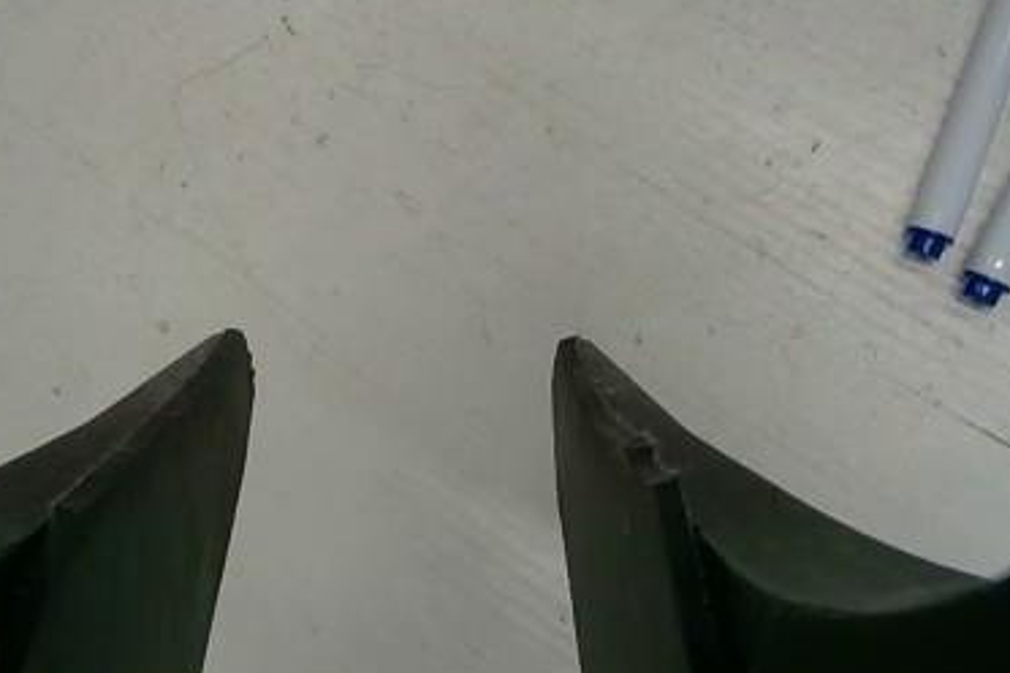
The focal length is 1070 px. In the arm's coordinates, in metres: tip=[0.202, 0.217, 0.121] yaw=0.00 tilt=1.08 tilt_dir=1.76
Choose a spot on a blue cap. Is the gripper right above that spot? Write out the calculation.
Blue cap: pixel (981, 291)
Spot straight below the gripper: (562, 389)
Gap right in the picture ~ 0.089 m
Gap up in the picture ~ 0.020 m
Picture right, in the arm's axes = (cos(yaw), sin(yaw)) = (cos(0.00), sin(0.00)) = (1.000, 0.000)
Picture up, in the arm's axes = (-sin(yaw), cos(yaw)) = (0.000, 1.000)
Move = gap right * picture right + gap up * picture up = 0.089 * (1.000, 0.000) + 0.020 * (0.000, 1.000) = (0.089, 0.020) m
Goal = tip + move = (0.202, 0.217) + (0.089, 0.020) = (0.291, 0.237) m
Distance to move = sqrt(0.089**2 + 0.020**2) = 0.091 m
Lined up (within 0.02 m)? 0.091 >= 0.02, so no
